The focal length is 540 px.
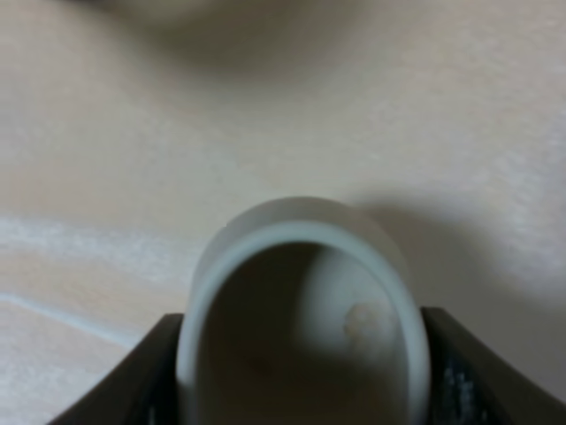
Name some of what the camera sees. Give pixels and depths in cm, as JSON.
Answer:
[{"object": "cup", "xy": [305, 300], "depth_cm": 12.8}]

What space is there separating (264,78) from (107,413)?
4.12 inches

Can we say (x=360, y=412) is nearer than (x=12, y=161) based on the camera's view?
Yes

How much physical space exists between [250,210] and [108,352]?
0.080 meters

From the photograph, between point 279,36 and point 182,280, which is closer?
point 279,36

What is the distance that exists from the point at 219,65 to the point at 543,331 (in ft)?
0.424

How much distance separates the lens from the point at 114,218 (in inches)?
6.78

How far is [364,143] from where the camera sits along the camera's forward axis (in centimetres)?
15.8

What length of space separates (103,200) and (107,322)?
0.143 feet

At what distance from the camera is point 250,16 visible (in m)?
0.150

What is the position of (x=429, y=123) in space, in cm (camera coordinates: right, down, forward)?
(4.1, -2.6, 15.5)

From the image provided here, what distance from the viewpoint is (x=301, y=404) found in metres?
0.123

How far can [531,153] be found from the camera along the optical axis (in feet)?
0.508

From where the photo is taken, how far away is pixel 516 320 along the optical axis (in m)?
0.172

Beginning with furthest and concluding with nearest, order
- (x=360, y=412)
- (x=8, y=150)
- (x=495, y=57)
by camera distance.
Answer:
(x=8, y=150), (x=495, y=57), (x=360, y=412)

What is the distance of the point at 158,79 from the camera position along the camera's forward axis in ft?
0.516

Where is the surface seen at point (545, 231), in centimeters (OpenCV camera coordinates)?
(7.7, 0.5, 16.1)

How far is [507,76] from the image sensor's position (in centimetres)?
14.9
